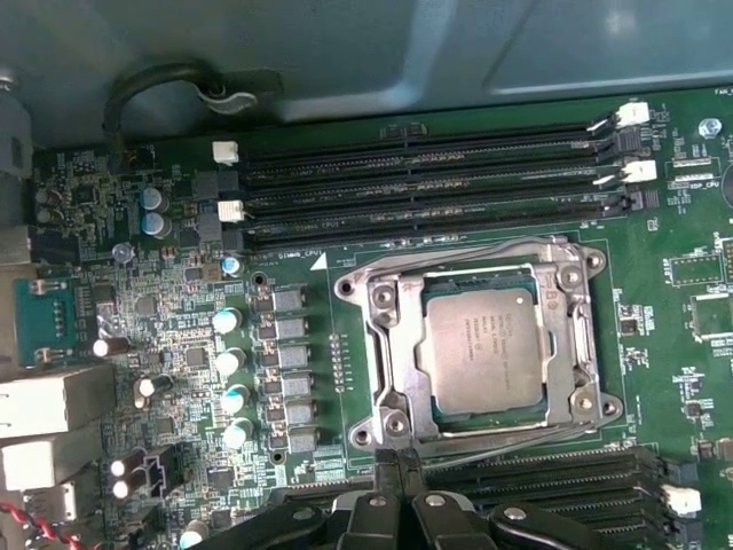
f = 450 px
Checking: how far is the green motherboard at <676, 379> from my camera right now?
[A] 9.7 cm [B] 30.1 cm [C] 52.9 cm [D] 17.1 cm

D

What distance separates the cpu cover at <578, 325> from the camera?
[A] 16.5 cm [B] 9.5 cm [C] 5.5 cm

A

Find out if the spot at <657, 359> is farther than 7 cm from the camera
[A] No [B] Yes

B

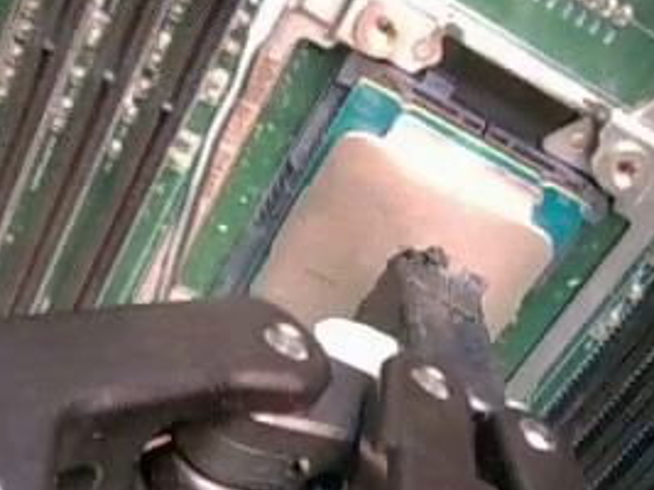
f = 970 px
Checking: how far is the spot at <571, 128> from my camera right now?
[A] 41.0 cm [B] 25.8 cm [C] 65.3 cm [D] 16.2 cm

D

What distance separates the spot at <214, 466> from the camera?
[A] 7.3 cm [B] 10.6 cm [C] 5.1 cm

B

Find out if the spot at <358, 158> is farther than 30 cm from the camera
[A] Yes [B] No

B

